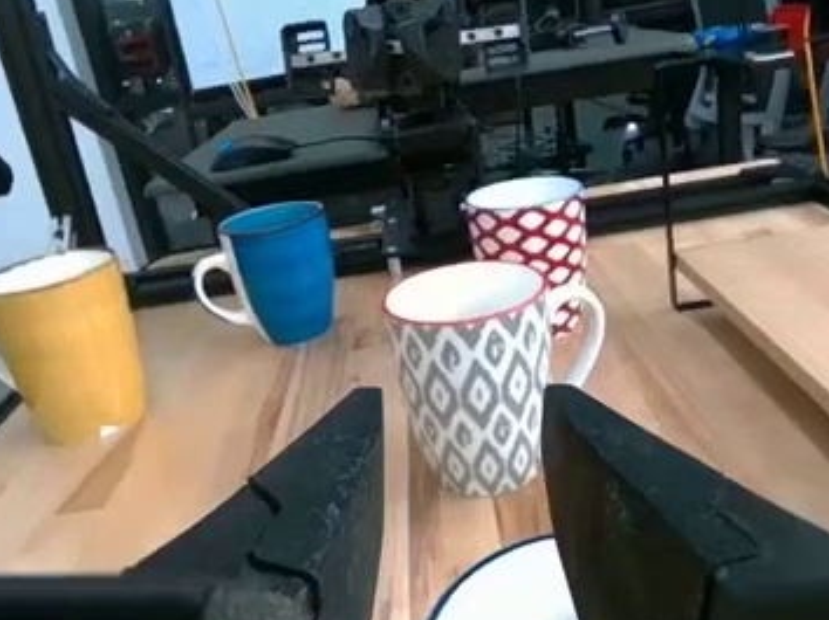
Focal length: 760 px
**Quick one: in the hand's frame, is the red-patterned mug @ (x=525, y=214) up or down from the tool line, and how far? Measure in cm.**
The gripper should go 7.7 centimetres down.

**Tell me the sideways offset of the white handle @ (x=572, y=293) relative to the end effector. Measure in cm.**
My estimate is 7.8 centimetres right.

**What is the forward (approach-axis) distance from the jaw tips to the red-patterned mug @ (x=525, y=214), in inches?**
Roughly 15.7 inches ahead of the tips.

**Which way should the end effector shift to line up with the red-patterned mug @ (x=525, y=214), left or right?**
For the red-patterned mug @ (x=525, y=214), it's right.

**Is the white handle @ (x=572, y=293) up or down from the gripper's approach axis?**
It's down in the gripper's frame.

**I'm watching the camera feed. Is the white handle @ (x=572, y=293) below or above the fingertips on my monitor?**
In the image, the white handle @ (x=572, y=293) is above the fingertips.

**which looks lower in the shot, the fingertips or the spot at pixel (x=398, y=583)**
In the shot, the spot at pixel (x=398, y=583) appears lower than the fingertips.

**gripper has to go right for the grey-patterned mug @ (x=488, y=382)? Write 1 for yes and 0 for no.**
1

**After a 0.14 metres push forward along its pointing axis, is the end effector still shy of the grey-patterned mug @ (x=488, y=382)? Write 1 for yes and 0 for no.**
1

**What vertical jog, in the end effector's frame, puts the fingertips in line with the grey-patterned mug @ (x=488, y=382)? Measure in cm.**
It's 11.4 centimetres down in the gripper's frame.

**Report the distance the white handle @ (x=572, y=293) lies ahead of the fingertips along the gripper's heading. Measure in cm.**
Looks like 26.4 centimetres.

